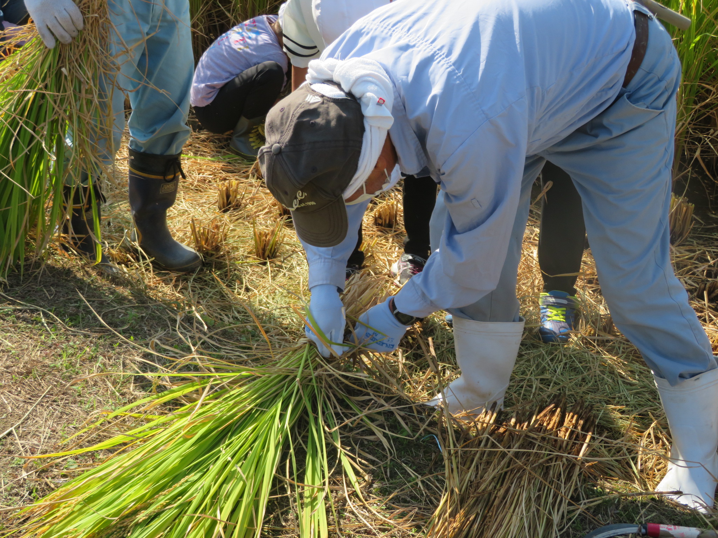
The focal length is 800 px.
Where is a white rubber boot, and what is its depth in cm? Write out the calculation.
Pixel: (481, 364)
Edges: (459, 412), (500, 321)
Size in the image = sqrt((500 - 459)**2 + (412 - 321)**2) = 100 px
Real size ~ 20.5 cm
Distance from the camera = focal length * real size / size in the image = 800 * 20.5 / 100 = 164.0 cm
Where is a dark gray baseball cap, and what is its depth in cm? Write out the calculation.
Pixel: (312, 160)
Edges: (308, 84), (315, 246)
Size in the image = sqrt((315 - 308)**2 + (246 - 84)**2) = 162 px
Real size ~ 26.6 cm
Distance from the camera = focal length * real size / size in the image = 800 * 26.6 / 162 = 131.4 cm
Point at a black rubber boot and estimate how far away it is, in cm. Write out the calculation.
Pixel: (155, 208)
Edges: (145, 153), (171, 270)
Size in the image = sqrt((171 - 145)**2 + (270 - 153)**2) = 120 px
Real size ~ 30.7 cm
Distance from the camera = focal length * real size / size in the image = 800 * 30.7 / 120 = 204.7 cm
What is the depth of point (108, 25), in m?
1.78
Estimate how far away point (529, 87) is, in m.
1.33
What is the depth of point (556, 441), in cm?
157.7
